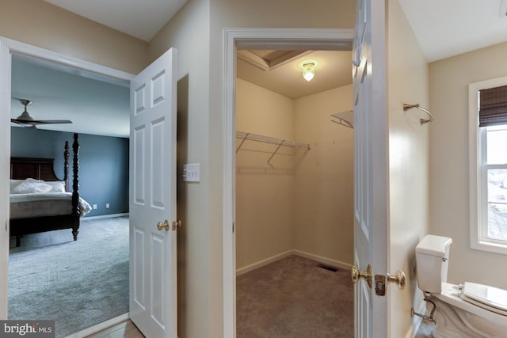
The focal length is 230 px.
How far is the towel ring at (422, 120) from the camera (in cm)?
162.7
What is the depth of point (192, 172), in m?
1.531
